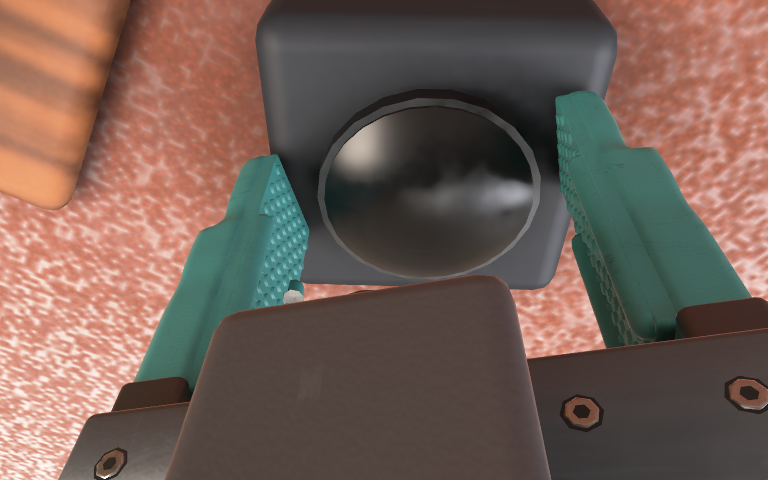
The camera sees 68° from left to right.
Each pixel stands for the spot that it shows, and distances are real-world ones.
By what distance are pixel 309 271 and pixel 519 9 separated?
9.7cm

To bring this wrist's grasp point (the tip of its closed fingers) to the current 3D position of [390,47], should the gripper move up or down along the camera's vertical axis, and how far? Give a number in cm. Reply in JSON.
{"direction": "up", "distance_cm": 2.6}

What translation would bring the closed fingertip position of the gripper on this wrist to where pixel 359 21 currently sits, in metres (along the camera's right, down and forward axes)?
(-0.016, -0.032, -0.022)

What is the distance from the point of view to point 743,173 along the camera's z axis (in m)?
0.19

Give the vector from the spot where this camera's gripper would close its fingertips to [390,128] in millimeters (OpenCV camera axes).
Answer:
(-9, -8, -19)

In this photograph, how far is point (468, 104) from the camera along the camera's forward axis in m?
0.14

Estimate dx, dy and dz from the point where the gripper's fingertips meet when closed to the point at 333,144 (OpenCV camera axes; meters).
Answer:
(-0.023, -0.005, -0.012)

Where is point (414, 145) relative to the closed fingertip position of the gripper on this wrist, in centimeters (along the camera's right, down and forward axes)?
(-0.3, -0.3, -1.9)

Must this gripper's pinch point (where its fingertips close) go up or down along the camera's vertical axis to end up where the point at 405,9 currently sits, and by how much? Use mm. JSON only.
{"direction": "up", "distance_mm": 36}

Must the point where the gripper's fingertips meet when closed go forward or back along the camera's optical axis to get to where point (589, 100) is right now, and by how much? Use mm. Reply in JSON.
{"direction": "back", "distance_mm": 22}

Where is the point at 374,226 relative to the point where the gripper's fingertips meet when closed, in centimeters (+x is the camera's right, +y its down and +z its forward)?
(-1.3, 1.6, -0.5)

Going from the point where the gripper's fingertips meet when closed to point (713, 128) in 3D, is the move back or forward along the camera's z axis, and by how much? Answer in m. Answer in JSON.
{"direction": "forward", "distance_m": 0.023}

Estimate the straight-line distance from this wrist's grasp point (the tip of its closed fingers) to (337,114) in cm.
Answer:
2.7

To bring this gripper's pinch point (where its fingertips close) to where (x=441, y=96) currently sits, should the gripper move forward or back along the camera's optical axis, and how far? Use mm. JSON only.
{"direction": "back", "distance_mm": 20}

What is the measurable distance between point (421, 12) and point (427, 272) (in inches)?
2.79

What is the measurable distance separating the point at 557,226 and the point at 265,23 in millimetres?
98

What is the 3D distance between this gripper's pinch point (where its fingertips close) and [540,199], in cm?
3.6

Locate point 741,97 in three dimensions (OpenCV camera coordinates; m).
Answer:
(0.108, -0.043, 0.173)

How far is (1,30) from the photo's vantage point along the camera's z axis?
0.496 feet

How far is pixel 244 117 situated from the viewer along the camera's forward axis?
7.14 inches
